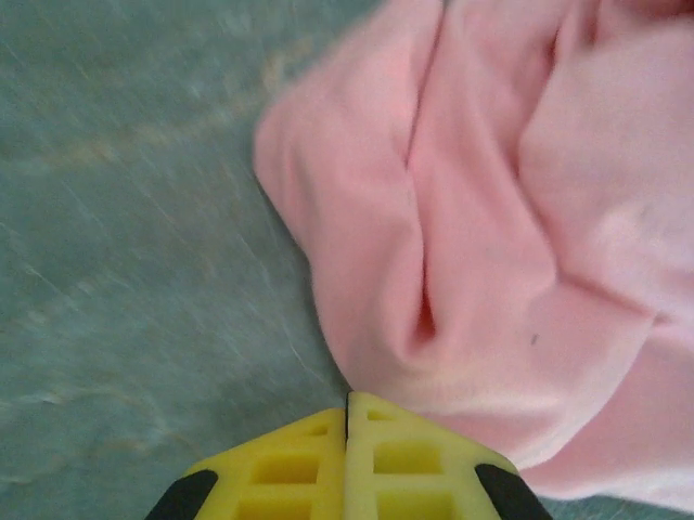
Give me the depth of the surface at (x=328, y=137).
138 millimeters

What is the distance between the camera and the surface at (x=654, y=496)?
140 millimeters

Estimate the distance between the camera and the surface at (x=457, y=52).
165 millimeters

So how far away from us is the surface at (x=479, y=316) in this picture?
115 millimeters

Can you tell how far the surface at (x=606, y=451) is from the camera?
143 millimeters

